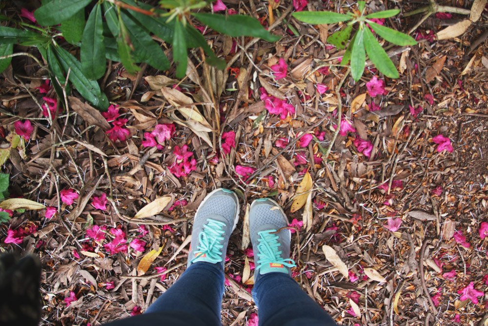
From the viewpoint of this photo, the teal shoelace located at column 211, row 241 is 78.6 centimetres away.
The Euclidean distance from the teal shoelace located at column 211, row 241 to the gray sneaker located at column 269, row 238 measures 15.0 centimetres.
The photo places the green leaf located at column 235, row 26 at a depth of 51.9 centimetres.
In this photo, of the rhododendron leaf located at column 320, row 17 and the gray sneaker located at column 269, row 238, the one closer to the camera is the rhododendron leaf.
Along the camera's viewing axis, the twig located at column 339, row 115 is 78.1 centimetres out.
The distance from the camera to the point at column 283, row 266 is 78.5 centimetres.
Straight-line distance, the green leaf located at column 235, row 26 to the rhododendron leaf located at column 320, row 17: 20.3 centimetres.
